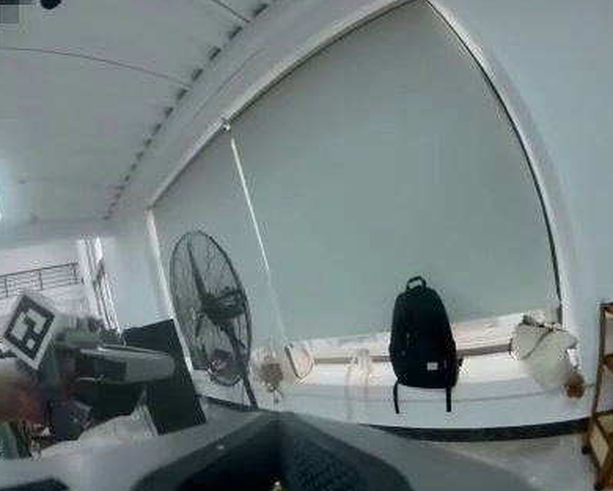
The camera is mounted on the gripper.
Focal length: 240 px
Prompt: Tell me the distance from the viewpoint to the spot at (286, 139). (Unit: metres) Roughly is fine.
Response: Approximately 1.7 meters

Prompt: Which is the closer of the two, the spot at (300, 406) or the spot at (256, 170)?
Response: The spot at (300, 406)

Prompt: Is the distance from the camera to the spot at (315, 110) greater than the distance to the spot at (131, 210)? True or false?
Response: False

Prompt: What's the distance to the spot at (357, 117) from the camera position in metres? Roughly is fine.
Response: Approximately 1.4 meters

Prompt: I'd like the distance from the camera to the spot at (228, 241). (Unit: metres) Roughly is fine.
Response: Approximately 2.0 meters

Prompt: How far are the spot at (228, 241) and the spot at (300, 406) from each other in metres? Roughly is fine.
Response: Approximately 1.5 meters

